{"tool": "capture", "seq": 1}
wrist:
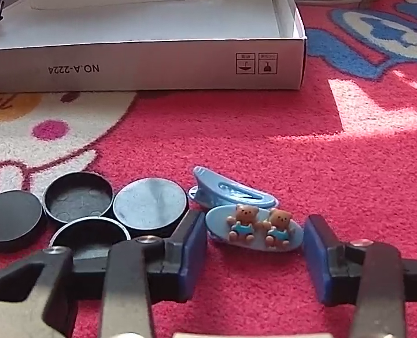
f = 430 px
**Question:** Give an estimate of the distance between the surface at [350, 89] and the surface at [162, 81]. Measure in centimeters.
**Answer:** 12.3

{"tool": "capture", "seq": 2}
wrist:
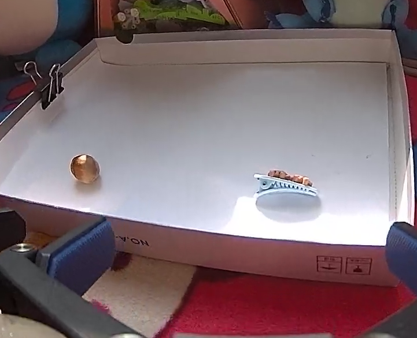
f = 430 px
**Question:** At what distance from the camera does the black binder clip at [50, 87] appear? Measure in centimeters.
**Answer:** 36.5

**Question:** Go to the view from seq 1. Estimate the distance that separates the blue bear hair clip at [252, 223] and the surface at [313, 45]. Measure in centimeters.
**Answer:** 22.3

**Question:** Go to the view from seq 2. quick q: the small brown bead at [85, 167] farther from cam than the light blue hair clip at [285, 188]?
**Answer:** Yes

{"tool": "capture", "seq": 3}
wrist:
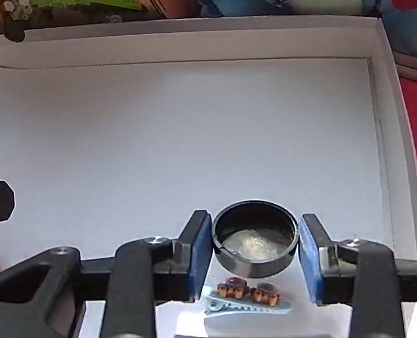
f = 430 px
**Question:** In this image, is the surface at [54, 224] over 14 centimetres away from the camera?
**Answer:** Yes

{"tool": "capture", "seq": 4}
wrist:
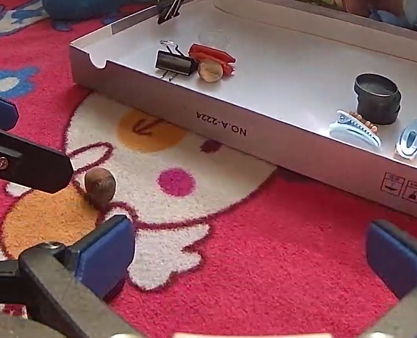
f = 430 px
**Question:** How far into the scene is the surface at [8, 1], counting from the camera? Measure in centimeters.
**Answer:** 51.1

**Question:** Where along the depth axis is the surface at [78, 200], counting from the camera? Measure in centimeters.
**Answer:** 24.7

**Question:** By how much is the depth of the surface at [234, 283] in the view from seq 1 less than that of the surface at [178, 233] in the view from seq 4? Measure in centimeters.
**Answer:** 7.2

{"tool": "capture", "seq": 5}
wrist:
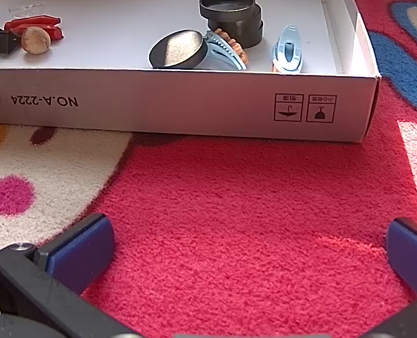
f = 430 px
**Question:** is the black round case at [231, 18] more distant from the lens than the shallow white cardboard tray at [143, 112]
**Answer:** Yes

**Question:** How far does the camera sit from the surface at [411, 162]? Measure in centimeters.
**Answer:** 17.8

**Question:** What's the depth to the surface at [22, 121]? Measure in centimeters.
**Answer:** 20.5

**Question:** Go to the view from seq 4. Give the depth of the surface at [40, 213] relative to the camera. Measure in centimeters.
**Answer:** 23.8

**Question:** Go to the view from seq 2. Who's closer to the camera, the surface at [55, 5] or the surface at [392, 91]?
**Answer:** surface at [392, 91]

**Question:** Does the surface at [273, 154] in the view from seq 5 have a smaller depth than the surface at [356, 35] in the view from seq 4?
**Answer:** Yes

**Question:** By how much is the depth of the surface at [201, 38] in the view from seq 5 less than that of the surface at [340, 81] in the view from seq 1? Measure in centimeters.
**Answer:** 5.1

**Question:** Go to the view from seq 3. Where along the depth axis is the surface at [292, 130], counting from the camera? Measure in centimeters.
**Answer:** 23.4

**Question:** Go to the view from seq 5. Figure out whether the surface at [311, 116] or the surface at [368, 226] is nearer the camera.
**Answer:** surface at [368, 226]

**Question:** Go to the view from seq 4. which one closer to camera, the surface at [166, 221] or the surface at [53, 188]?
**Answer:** surface at [53, 188]

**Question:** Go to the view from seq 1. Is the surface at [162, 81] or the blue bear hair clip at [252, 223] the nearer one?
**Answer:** blue bear hair clip at [252, 223]

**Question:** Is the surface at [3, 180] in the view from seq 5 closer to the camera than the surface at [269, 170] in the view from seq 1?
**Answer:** Yes

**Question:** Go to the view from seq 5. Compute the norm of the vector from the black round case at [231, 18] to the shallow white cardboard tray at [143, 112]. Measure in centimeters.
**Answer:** 8.7

